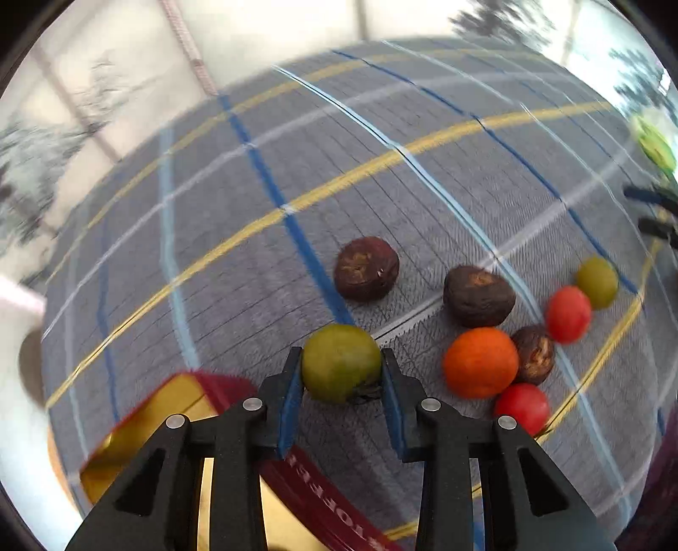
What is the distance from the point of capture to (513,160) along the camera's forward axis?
0.571 feet

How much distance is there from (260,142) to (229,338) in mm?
187

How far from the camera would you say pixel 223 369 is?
14.4cm

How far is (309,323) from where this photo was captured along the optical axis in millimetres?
148

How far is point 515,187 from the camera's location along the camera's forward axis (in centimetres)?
16.4

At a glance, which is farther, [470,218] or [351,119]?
[351,119]

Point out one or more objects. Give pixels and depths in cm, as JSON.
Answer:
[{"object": "orange fruit", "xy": [480, 361], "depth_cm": 9.8}, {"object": "green fruit", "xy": [341, 368], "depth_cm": 10.4}, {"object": "toffee tin", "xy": [322, 500], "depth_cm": 8.9}, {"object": "plaid tablecloth", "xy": [382, 178], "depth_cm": 18.0}]

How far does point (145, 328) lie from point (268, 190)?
5.85 inches

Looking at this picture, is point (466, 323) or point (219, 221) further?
point (219, 221)

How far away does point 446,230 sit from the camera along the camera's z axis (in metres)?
0.16

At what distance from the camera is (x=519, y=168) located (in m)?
0.17

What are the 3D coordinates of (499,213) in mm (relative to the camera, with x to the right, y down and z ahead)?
(115, -52, 157)

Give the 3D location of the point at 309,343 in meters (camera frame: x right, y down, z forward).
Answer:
(-0.014, 0.025, 0.115)

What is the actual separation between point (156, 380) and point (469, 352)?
199 mm

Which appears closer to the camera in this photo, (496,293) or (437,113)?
(496,293)

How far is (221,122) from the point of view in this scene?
25.6 centimetres

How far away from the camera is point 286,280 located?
159 mm

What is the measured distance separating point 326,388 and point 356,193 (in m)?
0.13
